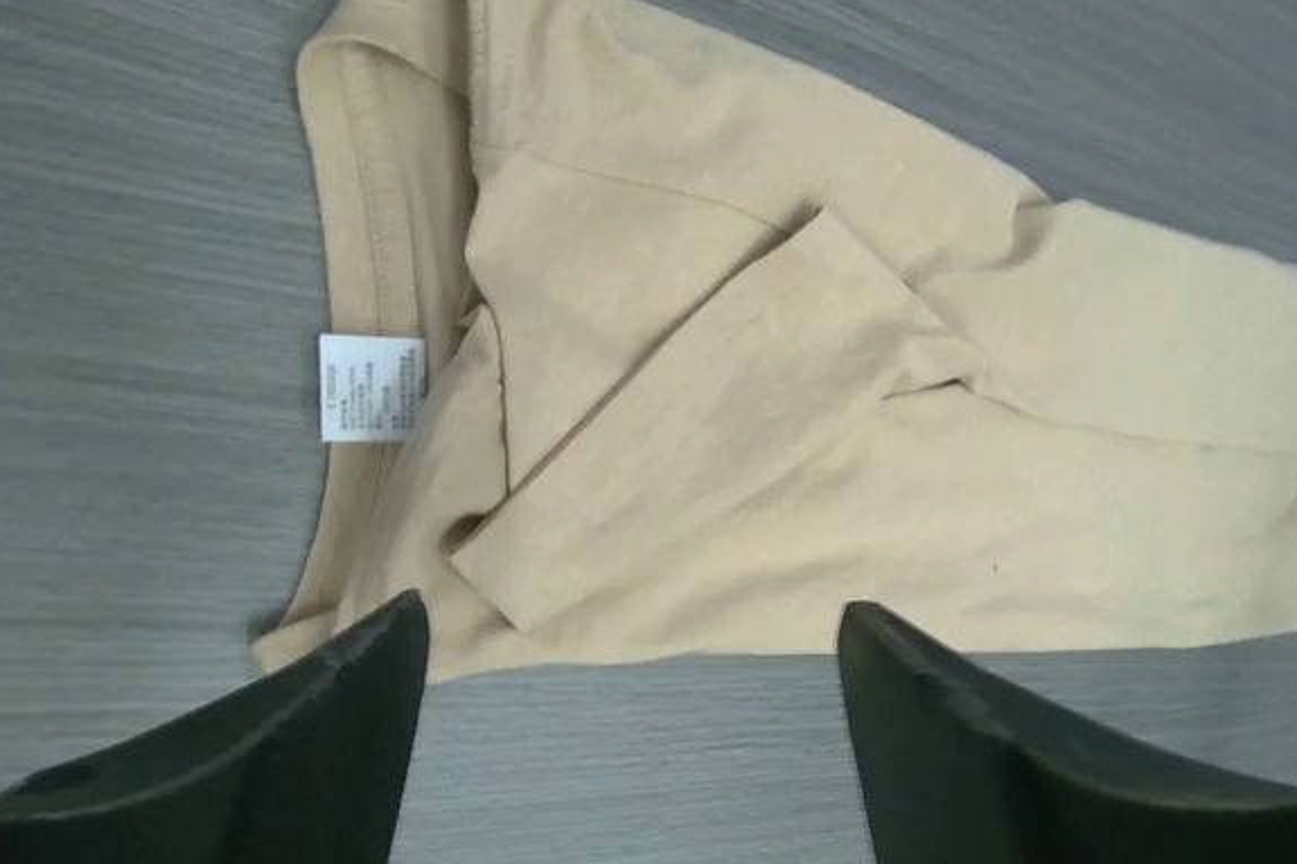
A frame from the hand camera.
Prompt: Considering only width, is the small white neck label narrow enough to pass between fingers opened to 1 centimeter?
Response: No.

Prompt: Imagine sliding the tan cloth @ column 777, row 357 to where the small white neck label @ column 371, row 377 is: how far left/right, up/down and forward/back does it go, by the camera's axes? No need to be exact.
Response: Left 13 centimeters, down 2 centimeters, back 6 centimeters.

